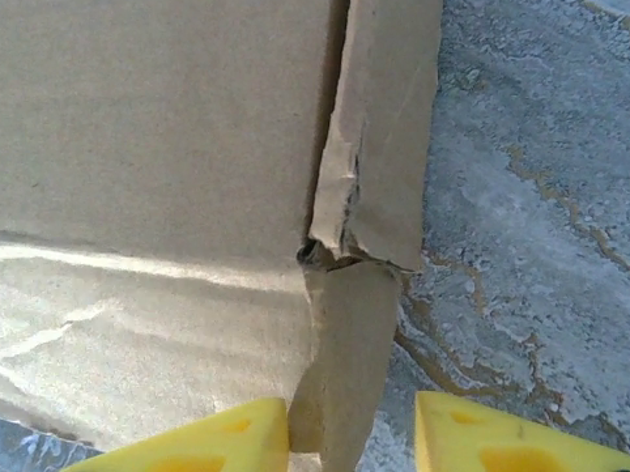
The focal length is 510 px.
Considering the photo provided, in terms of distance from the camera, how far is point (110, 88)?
4.55 inches

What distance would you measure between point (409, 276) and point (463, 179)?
2.9 centimetres

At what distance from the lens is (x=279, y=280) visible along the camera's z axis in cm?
9.1

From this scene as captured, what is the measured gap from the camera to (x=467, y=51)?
0.133 m

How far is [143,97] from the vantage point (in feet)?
0.362

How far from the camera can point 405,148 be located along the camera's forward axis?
111mm

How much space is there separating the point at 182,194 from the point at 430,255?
0.211 ft

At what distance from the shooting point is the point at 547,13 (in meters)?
0.124

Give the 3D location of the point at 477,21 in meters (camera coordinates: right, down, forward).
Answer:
(0.043, -0.057, 0.132)

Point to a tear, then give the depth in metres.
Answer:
(320, 249), 0.088 metres

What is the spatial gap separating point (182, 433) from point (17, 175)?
0.272 feet

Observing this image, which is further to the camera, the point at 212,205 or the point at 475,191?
the point at 475,191

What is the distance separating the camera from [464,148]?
0.427 feet

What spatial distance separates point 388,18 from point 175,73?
0.148ft

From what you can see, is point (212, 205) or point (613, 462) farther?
point (212, 205)

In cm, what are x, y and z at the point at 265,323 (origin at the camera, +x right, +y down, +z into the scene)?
(-0.9, 1.6, 9.5)

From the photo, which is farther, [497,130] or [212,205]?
[497,130]

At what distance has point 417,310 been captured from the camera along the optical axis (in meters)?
0.131
